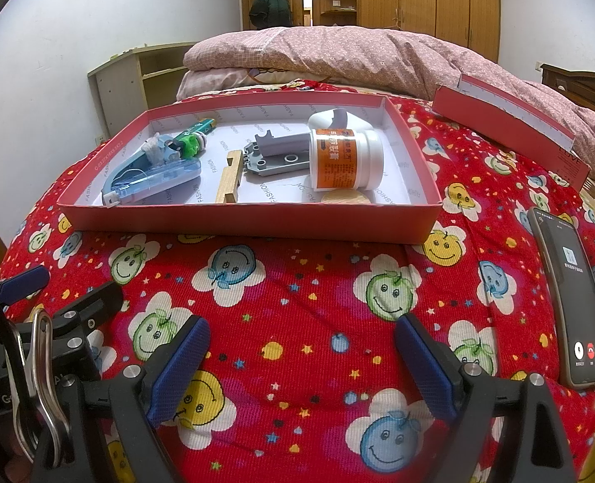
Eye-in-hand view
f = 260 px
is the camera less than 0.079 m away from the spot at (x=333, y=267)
No.
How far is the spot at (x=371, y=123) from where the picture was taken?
0.242 m.
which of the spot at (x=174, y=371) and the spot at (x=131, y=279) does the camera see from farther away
The spot at (x=131, y=279).
